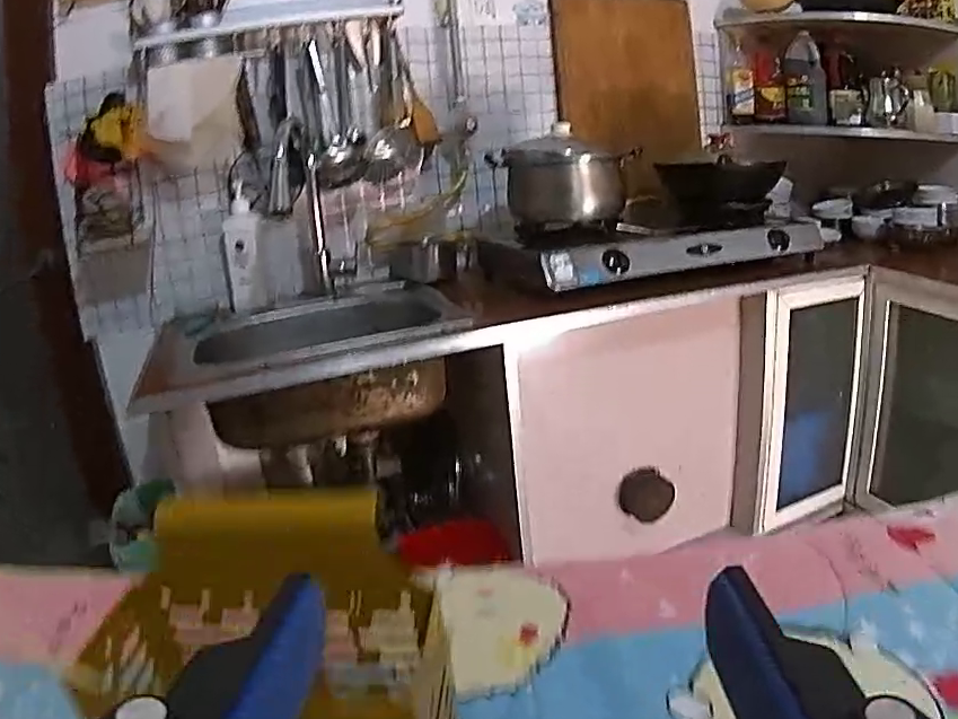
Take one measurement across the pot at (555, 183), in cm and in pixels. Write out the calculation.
Real size ≈ 16.4 cm
Edges: (562, 143), (562, 227)
Size in the image = 227 − 143 = 84 px
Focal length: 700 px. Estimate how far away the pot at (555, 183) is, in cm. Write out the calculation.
Distance from the camera = focal length × real size ÷ size in the image = 700 × 16.4 ÷ 84 = 136.7 cm
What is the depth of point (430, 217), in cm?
155.9
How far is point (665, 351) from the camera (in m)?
1.350
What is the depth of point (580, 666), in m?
0.384
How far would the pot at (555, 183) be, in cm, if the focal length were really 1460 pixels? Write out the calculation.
Distance from the camera = focal length × real size ÷ size in the image = 1460 × 16.4 ÷ 84 = 285.0 cm
